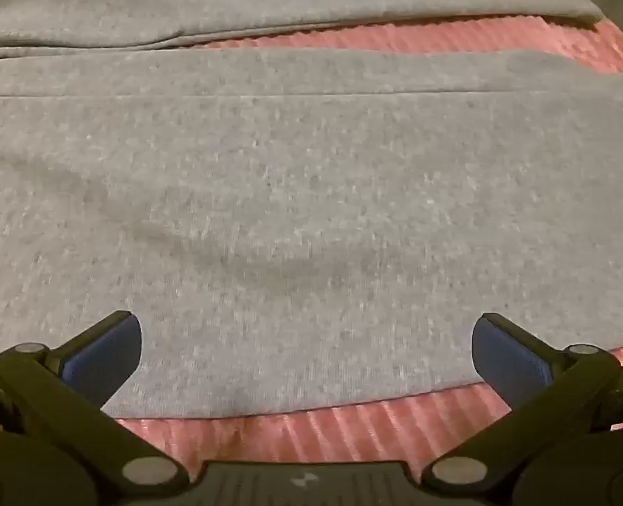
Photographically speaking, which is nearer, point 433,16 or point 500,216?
point 500,216

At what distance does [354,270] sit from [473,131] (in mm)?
137

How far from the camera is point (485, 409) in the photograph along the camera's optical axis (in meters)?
0.251

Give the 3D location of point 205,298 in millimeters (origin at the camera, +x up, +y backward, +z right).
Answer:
(-23, -262, -53)

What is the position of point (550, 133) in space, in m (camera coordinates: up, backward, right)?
(0.082, -0.343, 0.172)

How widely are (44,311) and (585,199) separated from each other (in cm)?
33.7

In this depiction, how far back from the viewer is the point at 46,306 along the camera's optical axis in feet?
0.797

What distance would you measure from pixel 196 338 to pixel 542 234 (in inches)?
8.34

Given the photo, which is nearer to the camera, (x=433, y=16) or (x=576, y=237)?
(x=576, y=237)

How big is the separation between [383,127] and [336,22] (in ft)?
0.351

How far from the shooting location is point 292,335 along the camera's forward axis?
259mm

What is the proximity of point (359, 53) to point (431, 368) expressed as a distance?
220 mm

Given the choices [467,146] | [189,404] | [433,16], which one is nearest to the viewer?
[189,404]

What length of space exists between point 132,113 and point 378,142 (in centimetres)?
15.5

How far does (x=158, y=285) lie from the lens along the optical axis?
0.261 m

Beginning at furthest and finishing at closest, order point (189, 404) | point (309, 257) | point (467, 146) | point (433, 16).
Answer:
point (433, 16), point (467, 146), point (309, 257), point (189, 404)

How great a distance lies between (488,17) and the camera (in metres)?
0.409

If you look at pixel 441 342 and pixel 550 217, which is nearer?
pixel 441 342

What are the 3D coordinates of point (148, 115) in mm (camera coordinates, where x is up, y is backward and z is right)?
(84, -309, -102)

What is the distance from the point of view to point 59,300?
0.246 m

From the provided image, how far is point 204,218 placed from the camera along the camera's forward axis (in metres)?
0.277

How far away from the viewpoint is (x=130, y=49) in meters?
0.332

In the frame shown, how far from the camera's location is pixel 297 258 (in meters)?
0.277
